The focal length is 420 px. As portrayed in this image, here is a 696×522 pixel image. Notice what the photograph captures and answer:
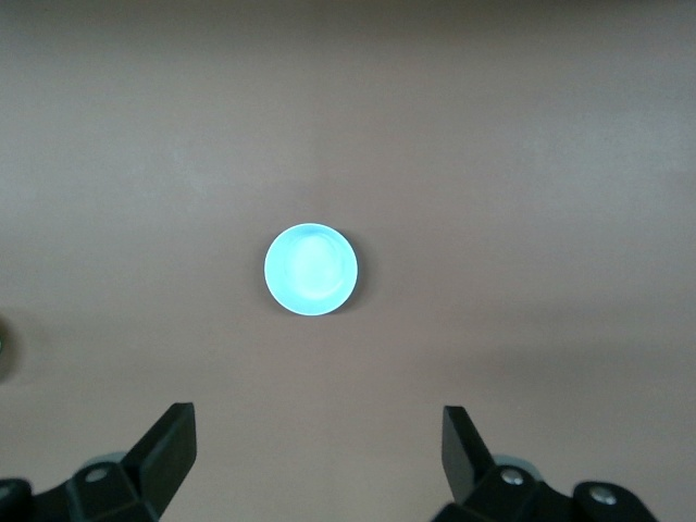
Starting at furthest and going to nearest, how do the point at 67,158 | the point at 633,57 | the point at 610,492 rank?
the point at 67,158 > the point at 633,57 > the point at 610,492

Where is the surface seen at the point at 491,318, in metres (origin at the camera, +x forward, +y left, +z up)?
(0.581, -0.194, -0.077)

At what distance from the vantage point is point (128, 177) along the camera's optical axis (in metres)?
0.587

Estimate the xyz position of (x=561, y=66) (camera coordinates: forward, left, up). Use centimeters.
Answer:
(54.8, -27.7, 25.8)

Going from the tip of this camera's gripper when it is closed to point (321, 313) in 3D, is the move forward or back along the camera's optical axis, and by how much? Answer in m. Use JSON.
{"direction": "forward", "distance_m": 0.393}

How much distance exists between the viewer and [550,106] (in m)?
0.553

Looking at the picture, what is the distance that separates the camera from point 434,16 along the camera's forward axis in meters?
0.549

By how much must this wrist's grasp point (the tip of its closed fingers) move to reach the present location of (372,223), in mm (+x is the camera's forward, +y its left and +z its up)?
(414, -40, 113)

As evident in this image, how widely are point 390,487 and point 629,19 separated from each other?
714mm

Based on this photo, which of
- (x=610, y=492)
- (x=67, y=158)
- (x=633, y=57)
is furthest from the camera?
(x=67, y=158)

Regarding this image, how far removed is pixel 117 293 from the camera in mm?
603

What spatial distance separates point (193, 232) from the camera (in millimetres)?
590

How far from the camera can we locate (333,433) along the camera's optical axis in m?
0.607

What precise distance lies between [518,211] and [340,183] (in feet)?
0.797

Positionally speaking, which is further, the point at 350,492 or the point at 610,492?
the point at 350,492

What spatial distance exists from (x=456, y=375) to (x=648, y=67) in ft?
1.575

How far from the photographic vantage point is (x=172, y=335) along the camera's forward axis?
605 millimetres

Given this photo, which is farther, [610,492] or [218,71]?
[218,71]

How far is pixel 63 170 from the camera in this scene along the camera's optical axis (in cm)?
59.0

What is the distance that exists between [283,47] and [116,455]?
0.636m

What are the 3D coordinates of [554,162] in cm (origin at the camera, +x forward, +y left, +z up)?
(55.9, -27.2, 13.4)

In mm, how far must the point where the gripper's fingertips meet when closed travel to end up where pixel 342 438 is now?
484

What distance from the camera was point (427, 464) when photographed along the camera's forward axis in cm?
60.4

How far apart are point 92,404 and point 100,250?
0.230 meters

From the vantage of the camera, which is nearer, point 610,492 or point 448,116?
point 610,492

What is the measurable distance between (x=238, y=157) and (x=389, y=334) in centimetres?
32.3

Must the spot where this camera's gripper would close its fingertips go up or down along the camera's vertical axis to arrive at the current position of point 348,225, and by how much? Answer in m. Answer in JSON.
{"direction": "up", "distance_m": 0.111}
